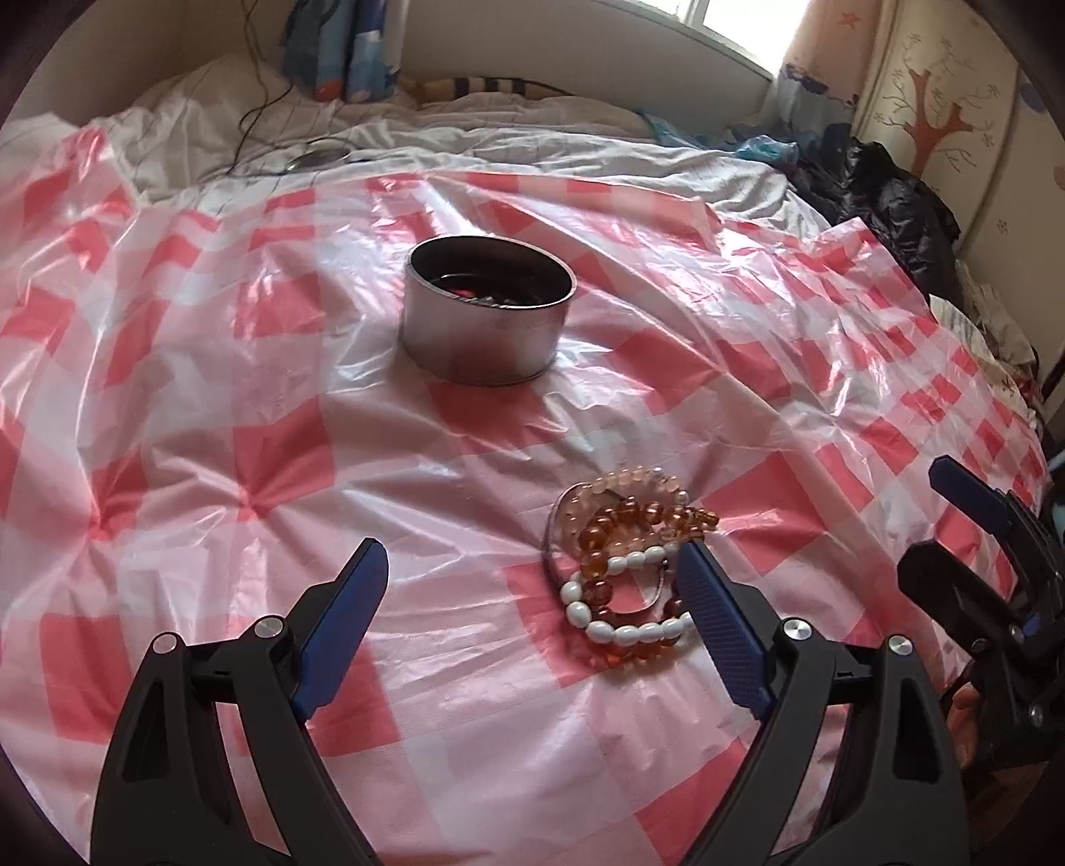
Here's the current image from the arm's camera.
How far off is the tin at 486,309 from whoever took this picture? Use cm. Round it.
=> 19 cm
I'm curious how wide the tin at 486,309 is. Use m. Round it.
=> 0.09 m
